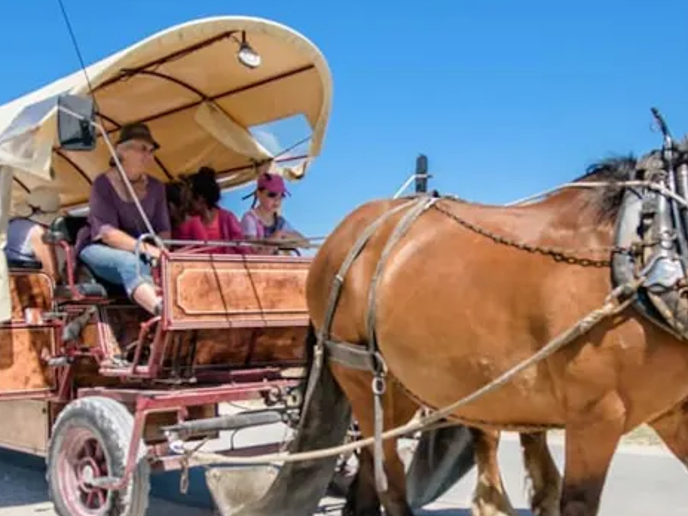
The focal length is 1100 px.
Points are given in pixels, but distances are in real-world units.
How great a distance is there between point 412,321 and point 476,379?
1.47 ft

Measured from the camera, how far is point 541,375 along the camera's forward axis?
176 inches

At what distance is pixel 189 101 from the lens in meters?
8.44

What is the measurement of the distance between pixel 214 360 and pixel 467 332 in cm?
267

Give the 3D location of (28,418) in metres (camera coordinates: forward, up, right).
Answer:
(7.85, -1.12, -2.16)

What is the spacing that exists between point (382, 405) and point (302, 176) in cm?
349

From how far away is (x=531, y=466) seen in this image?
6601 millimetres

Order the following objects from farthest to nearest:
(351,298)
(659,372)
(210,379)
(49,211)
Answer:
1. (49,211)
2. (210,379)
3. (351,298)
4. (659,372)

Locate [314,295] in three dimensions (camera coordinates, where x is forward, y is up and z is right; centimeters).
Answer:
(601, -20, -16)

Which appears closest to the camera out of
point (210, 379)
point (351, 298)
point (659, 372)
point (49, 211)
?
point (659, 372)

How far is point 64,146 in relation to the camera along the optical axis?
6.45 metres

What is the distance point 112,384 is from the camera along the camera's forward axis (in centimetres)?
749

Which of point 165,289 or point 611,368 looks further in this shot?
point 165,289

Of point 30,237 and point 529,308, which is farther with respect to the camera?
point 30,237

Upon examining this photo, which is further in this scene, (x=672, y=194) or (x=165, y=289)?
(x=165, y=289)

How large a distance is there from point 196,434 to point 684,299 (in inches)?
153

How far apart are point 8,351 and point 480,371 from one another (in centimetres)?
384

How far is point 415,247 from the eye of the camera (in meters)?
5.20

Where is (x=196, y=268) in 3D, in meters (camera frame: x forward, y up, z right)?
(6.59, -0.07, -0.85)

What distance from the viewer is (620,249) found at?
4244mm

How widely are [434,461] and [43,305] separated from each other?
288 centimetres

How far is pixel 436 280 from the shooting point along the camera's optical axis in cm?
495

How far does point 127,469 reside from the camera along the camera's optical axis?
6.34 m
